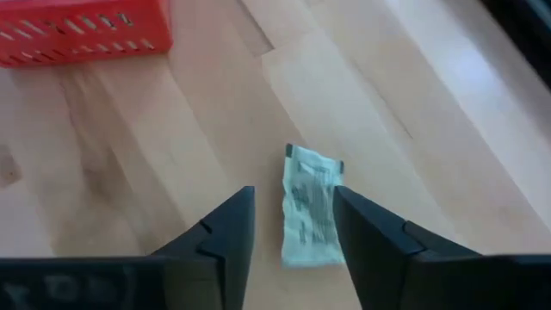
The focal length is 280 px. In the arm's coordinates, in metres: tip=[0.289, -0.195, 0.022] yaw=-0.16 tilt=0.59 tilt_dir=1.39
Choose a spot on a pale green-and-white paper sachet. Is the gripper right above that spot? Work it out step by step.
Pale green-and-white paper sachet: at (310, 205)
Spot straight below the gripper: (295, 204)
Offset right in the picture ≈ 0.007 m
Offset up in the picture ≈ 0.000 m
Picture right, in the arm's axes = (cos(yaw), sin(yaw)) = (cos(-0.16), sin(-0.16)) = (0.987, -0.159)
Picture up, in the arm's axes = (-sin(yaw), cos(yaw)) = (0.159, 0.987)
Move = offset right × picture right + offset up × picture up = 0.007 × (0.987, -0.159) + 0.000 × (0.159, 0.987) = (0.007, -0.001) m
Goal = tip + move = (0.289, -0.195) + (0.007, -0.001) = (0.296, -0.196) m
Length of the move = √(0.007² + (-0.001)²) = 0.007 m
Lined up (within 0.02 m)? 0.007 < 0.02, so yes
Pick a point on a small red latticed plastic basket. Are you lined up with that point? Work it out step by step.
Small red latticed plastic basket: at (82, 30)
Spot straight below the gripper: (295, 204)
Offset right in the picture ≈ -0.090 m
Offset up in the picture ≈ 0.070 m
Picture right, in the arm's axes = (cos(yaw), sin(yaw)) = (cos(-0.16), sin(-0.16)) = (0.987, -0.159)
Picture up, in the arm's axes = (-sin(yaw), cos(yaw)) = (0.159, 0.987)
Move = offset right × picture right + offset up × picture up = -0.090 × (0.987, -0.159) + 0.070 × (0.159, 0.987) = (-0.078, 0.083) m
Goal = tip + move = (0.289, -0.195) + (-0.078, 0.083) = (0.211, -0.112) m
Length of the move = √((-0.078)² + 0.083²) = 0.114 m
Lined up (within 0.02 m)? 0.114 ≥ 0.02, so no
